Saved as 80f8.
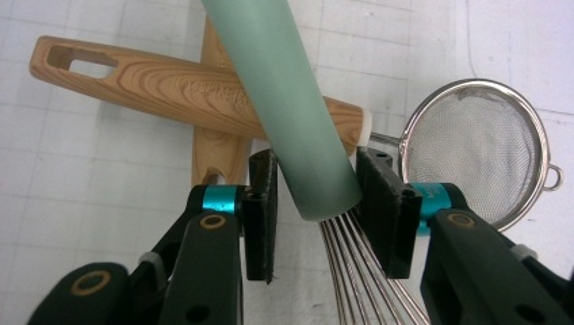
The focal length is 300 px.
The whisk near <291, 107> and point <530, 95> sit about 0.151 metres from each other.
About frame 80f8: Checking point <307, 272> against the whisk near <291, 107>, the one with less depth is the whisk near <291, 107>.
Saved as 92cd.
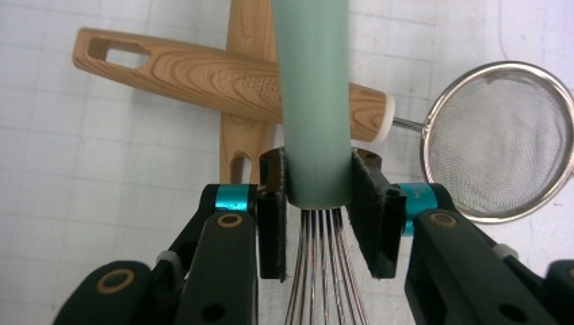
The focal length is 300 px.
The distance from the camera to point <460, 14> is 0.150 metres.
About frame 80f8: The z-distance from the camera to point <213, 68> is 0.107 metres.
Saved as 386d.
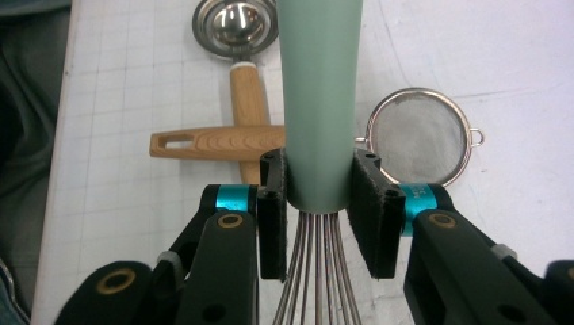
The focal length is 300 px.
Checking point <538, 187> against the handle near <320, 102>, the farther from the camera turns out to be point <538, 187>.
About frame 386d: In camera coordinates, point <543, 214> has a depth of 0.195 metres.
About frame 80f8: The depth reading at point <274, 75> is 0.080 metres.
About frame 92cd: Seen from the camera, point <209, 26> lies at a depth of 0.143 metres.
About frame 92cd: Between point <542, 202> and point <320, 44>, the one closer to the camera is point <320, 44>.
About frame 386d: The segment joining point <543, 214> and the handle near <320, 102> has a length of 0.203 metres.
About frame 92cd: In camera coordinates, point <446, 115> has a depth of 0.147 metres.
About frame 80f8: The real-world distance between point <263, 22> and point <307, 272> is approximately 0.105 metres.
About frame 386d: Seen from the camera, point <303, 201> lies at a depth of 0.099 metres.
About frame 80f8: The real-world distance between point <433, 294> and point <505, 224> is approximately 0.087 metres.
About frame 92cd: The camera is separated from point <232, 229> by 0.066 metres.
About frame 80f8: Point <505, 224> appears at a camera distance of 0.128 metres.
